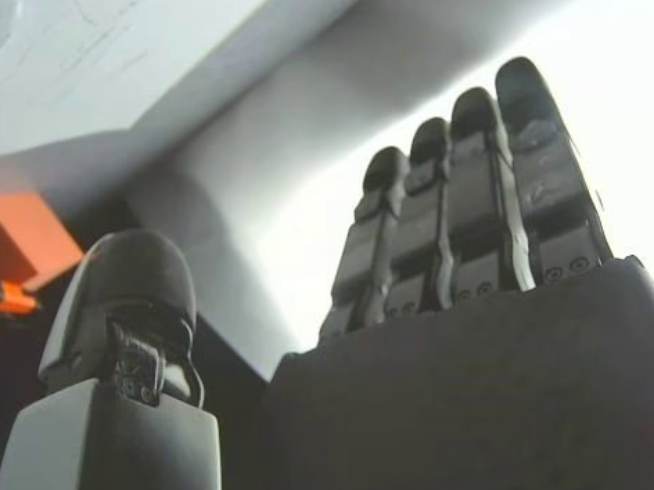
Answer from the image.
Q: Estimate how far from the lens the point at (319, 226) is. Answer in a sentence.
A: From where the picture was taken, the point at (319, 226) is about 488mm away.
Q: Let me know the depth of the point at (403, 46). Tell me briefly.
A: The camera is separated from the point at (403, 46) by 382mm.
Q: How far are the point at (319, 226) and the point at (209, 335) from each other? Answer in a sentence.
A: Measured point to point, the point at (319, 226) and the point at (209, 335) are 232mm apart.
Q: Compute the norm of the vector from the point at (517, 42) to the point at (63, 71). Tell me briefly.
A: The point at (517, 42) and the point at (63, 71) are 313mm apart.
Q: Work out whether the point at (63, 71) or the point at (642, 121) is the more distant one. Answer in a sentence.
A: Depth comparison of the point at (63, 71) and the point at (642, 121): the farther is the point at (642, 121).
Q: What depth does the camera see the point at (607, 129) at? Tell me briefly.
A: From the lens, the point at (607, 129) is about 353mm away.
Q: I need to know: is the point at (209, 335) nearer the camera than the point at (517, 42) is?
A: Nope
